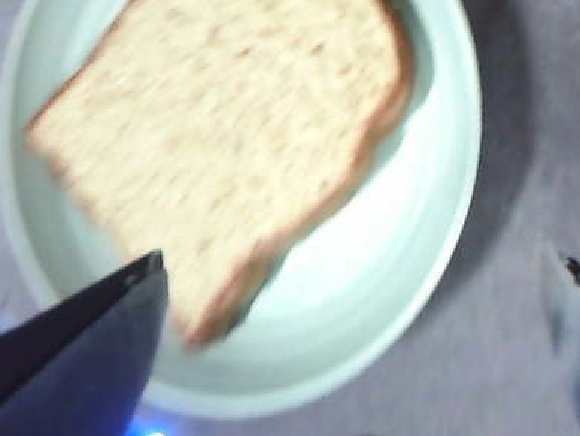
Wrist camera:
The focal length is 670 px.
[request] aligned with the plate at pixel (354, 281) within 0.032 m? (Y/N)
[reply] N
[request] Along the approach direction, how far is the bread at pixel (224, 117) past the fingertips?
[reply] roughly 11.5 cm
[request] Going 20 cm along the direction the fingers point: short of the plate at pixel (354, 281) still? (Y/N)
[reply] N
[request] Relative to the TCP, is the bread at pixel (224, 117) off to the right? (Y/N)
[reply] N
